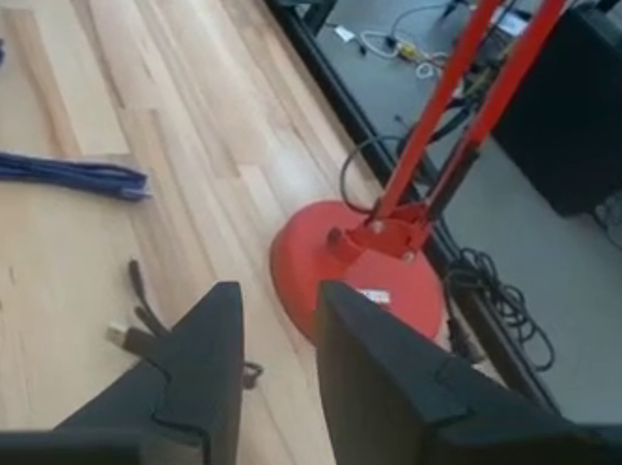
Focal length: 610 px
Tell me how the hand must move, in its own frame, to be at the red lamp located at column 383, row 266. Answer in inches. Right: 4.6 inches, down: 6.4 inches and forward: 13.5 inches.
